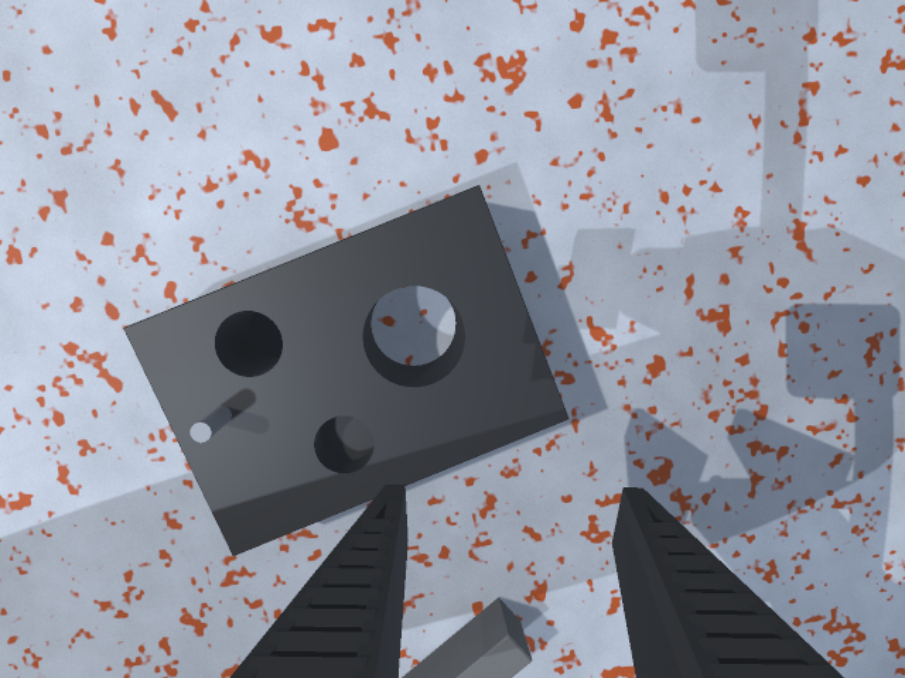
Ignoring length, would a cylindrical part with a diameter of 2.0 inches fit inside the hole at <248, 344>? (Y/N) N.
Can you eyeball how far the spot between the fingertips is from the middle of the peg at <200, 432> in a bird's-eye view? 3.6 inches.
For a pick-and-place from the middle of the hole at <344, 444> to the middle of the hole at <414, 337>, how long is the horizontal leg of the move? 1.9 inches.
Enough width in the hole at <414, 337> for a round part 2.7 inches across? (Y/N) N.
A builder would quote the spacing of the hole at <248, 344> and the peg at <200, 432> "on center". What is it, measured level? 1.1 inches.
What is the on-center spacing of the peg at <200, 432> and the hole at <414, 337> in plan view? 3.1 inches.
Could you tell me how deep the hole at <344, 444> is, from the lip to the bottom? 0.6 inches.
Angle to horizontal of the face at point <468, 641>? 90°.
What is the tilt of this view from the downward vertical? 8°.
